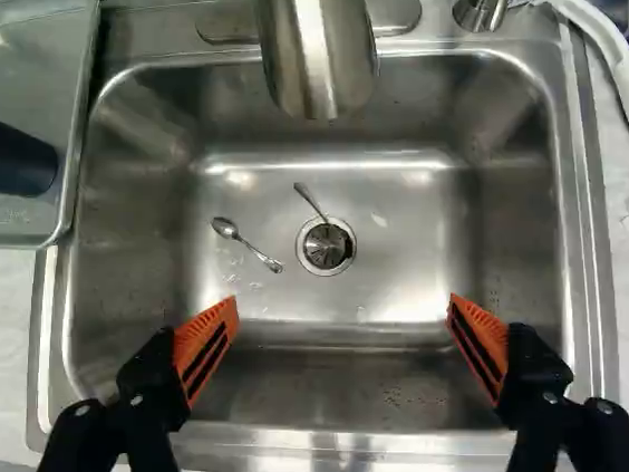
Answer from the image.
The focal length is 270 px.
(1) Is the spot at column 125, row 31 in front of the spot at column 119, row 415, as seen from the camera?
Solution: no
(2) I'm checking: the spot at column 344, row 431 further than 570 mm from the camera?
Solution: no
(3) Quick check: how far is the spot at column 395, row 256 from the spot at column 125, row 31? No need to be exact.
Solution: 501 mm
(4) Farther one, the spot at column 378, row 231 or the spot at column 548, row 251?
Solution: the spot at column 378, row 231
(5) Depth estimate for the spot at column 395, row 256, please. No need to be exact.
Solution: 486 mm
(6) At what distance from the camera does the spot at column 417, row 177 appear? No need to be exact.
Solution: 486 mm
